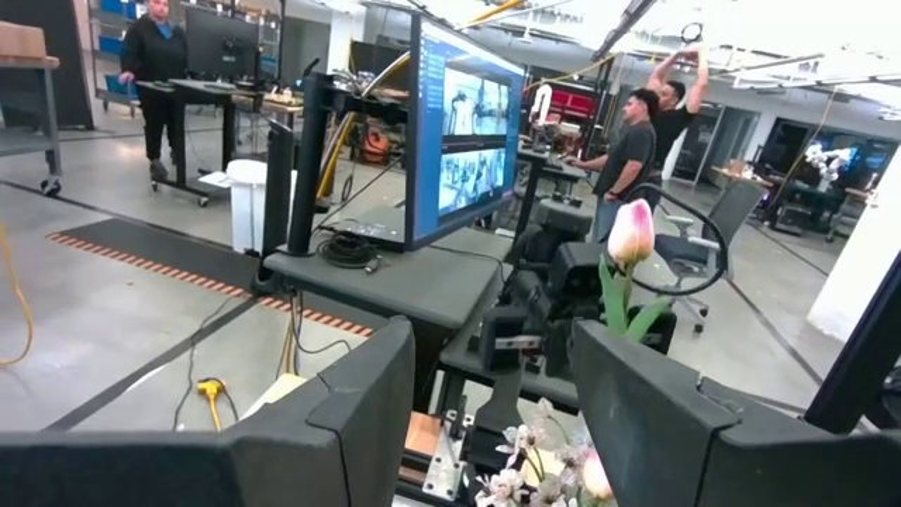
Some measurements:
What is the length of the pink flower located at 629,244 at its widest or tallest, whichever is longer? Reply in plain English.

4.6 cm.

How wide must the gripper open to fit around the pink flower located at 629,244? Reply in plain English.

Around 2.9 cm across.

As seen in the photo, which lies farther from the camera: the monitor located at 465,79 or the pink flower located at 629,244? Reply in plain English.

The monitor.

